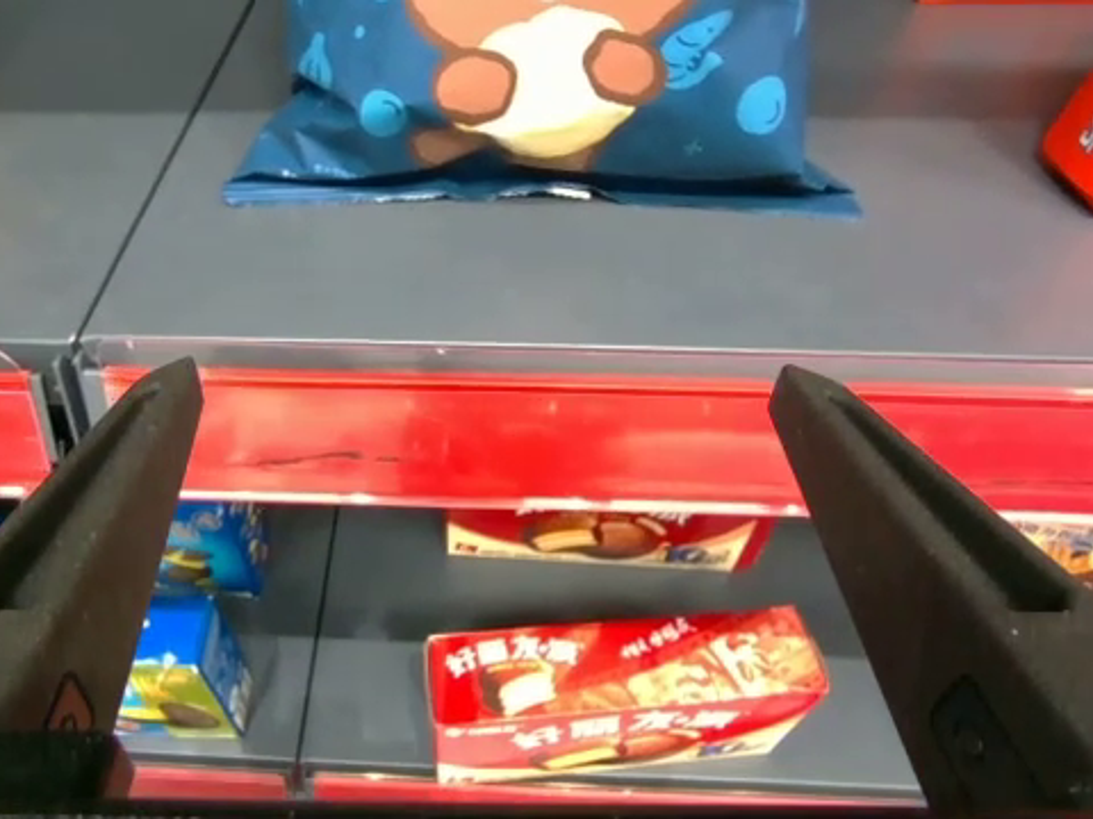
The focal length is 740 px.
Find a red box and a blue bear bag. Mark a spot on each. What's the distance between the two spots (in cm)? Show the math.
Red box: at (636, 692), depth ≈ 44.3 cm
Blue bear bag: at (627, 101), depth ≈ 21.9 cm
Gap in the image plane ≈ 26.9 cm
Depth gap = 44.3 - 21.9 = 22.4 cm
Straight-line distance = √(gap in the image plane² + depth gap²) = √(26.9² + 22.4²) = 35.0 cm
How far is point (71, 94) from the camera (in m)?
0.307
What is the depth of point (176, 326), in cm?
21.8
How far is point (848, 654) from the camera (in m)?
0.562
